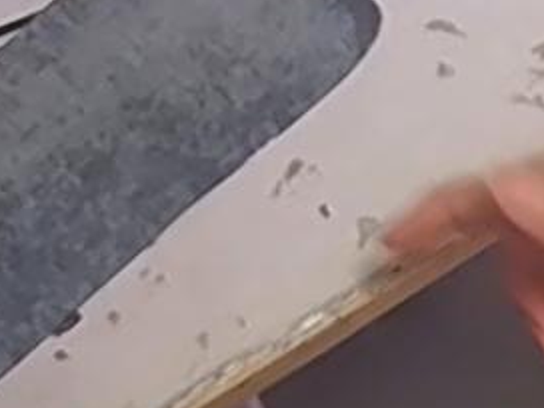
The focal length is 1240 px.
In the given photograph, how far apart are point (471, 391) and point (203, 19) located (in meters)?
0.745

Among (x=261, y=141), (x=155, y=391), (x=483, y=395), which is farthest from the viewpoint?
(x=483, y=395)

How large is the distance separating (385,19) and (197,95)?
0.234ft

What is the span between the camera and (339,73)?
42.4 cm

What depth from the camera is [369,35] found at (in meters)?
0.429

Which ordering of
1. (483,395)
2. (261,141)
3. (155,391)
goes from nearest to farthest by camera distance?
(155,391) < (261,141) < (483,395)

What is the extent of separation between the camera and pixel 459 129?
16.07 inches

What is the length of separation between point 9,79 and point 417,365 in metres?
0.746

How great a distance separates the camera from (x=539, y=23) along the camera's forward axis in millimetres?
425

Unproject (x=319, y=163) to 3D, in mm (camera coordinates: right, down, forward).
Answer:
(16, -13, 407)

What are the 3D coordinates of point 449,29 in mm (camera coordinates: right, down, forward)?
(62, -61, 428)

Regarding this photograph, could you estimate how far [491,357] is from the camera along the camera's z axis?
1.109 m

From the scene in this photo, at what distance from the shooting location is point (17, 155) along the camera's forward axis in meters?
0.416

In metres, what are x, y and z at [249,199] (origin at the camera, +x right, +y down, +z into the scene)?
(-0.007, -0.002, 0.401)

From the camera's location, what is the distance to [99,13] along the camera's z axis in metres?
0.444

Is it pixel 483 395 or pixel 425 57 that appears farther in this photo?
pixel 483 395

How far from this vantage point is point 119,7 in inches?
17.45

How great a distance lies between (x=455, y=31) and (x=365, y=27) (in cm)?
3.1

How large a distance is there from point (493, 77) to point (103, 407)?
0.554 ft

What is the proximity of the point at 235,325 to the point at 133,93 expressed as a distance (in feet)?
0.313

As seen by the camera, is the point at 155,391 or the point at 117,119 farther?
the point at 117,119

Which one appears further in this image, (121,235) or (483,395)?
(483,395)

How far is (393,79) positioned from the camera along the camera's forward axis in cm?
42.0
